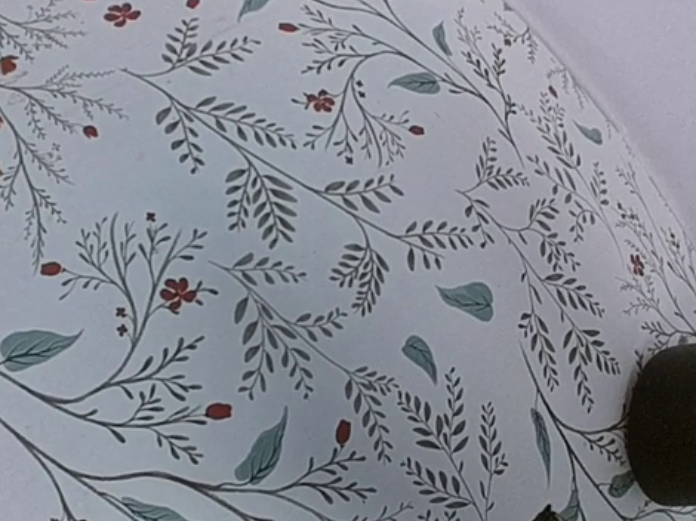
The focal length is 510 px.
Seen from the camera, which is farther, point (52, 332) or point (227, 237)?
point (227, 237)

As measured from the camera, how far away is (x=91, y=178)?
7.20 inches

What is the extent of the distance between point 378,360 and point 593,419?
5.27 inches

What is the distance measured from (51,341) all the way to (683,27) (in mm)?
394

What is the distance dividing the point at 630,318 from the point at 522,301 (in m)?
0.091

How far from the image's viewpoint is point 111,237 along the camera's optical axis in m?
0.180

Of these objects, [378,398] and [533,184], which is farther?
[533,184]

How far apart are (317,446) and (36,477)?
0.357ft

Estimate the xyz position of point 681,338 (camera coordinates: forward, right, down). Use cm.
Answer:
(29.3, 23.1, 4.9)

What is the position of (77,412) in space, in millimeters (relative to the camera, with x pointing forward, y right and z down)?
(158, -97, 54)

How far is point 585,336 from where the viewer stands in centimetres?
25.5

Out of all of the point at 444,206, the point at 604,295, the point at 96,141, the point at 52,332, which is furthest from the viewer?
the point at 604,295

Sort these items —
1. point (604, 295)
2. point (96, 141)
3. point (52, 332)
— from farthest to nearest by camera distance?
point (604, 295) > point (96, 141) > point (52, 332)

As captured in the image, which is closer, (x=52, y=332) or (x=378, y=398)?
(x=52, y=332)

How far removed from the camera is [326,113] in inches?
9.12

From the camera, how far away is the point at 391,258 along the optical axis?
22.2cm

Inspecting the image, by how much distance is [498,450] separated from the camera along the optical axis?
21.6cm

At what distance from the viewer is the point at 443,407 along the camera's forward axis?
212mm

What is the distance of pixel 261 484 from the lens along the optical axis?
6.89 inches

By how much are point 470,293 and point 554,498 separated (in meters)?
0.114

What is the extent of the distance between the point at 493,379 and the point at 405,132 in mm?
127

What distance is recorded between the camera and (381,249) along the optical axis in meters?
0.222

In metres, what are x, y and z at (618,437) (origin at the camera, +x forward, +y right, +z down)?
(0.248, 0.156, 0.097)
